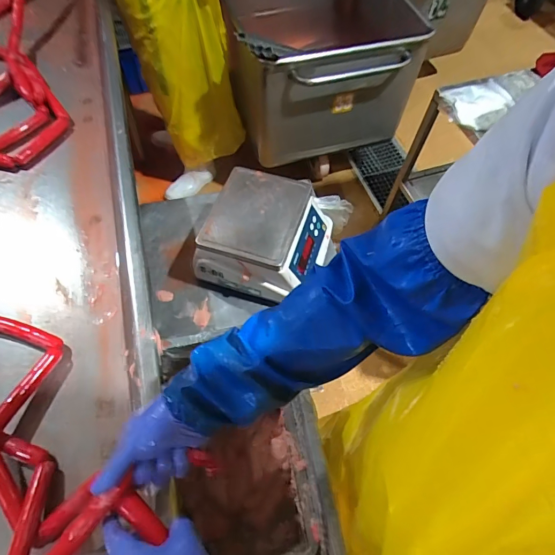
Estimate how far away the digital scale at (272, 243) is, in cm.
82.6
